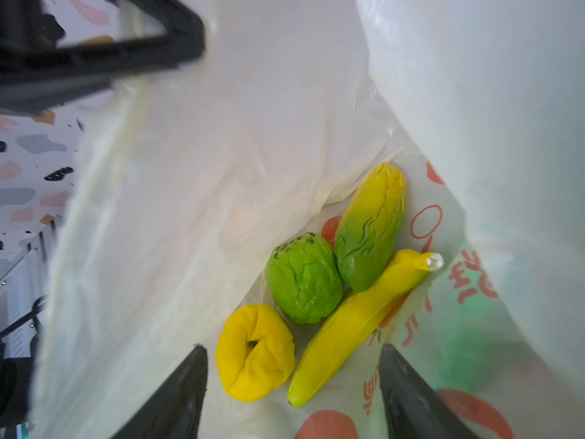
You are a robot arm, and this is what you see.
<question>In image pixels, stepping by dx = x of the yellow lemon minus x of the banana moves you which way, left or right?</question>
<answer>left</answer>
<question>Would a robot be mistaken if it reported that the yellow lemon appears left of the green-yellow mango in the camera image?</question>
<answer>no</answer>
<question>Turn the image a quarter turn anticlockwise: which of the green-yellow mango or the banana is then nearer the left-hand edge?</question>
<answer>the green-yellow mango</answer>
